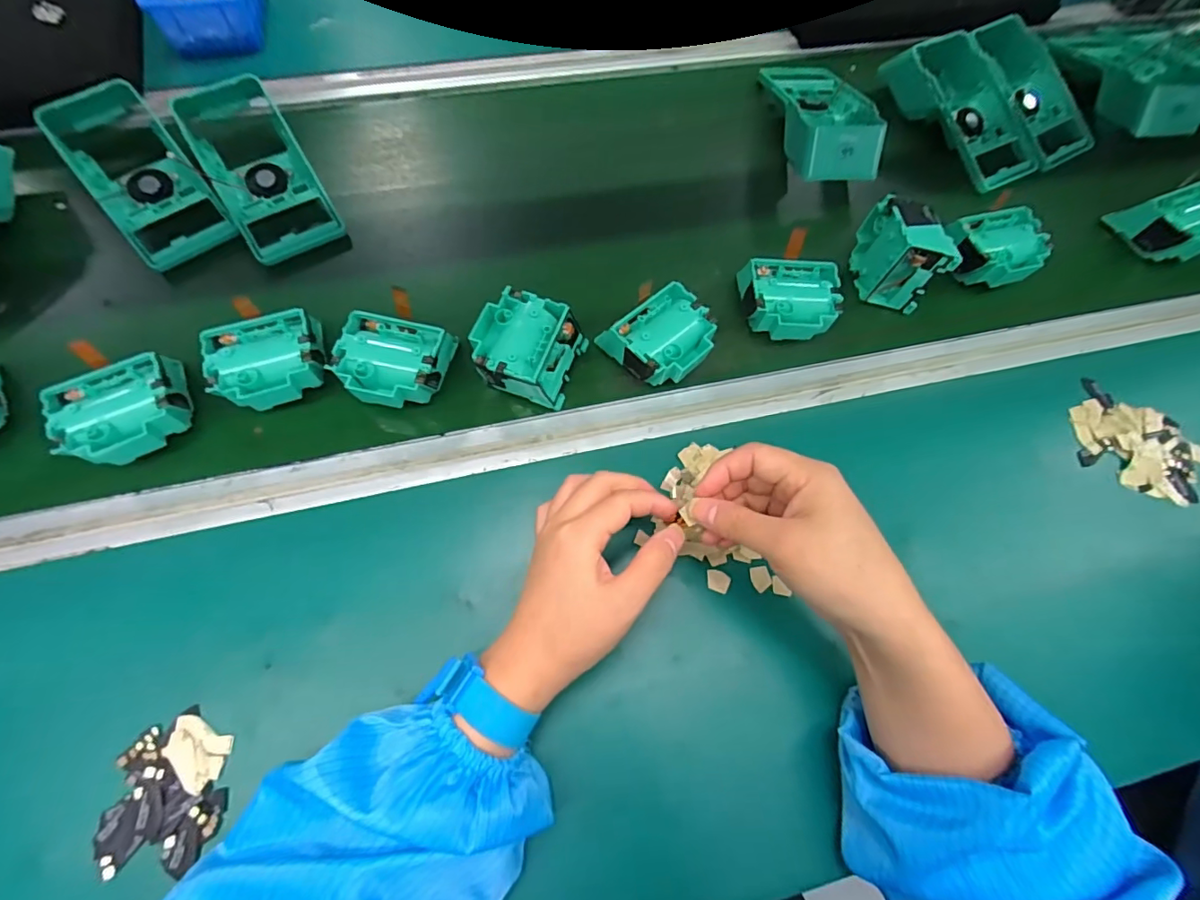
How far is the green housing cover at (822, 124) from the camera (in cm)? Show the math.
Edges: (760, 70), (875, 178)
Actual span ≈ 16.0 cm
Span in pixels = √((875 − 760)² + (178 − 70)²) = 158 px
Focal length ≈ 520 px
Distance from the camera = focal length × actual span / span in pixels = 520 × 16.0 / 158 = 52.7 cm
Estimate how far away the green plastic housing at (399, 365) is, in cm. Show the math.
Edges: (332, 348), (446, 373)
Actual span ≈ 9.1 cm
Span in pixels = √((446 − 332)² + (373 − 348)²) = 117 px
Distance from the camera = focal length × actual span / span in pixels = 520 × 9.1 / 117 = 40.4 cm
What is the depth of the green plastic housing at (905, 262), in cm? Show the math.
Edges: (858, 298), (939, 219)
Actual span ≈ 9.7 cm
Span in pixels = √((939 − 858)² + (298 − 219)²) = 113 px
Distance from the camera = focal length × actual span / span in pixels = 520 × 9.7 / 113 = 44.6 cm
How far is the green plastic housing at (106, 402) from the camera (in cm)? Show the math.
Edges: (47, 438), (188, 388)
Actual span ≈ 10.9 cm
Span in pixels = √((188 − 47)² + (438 − 388)²) = 150 px
Distance from the camera = focal length × actual span / span in pixels = 520 × 10.9 / 150 = 37.8 cm
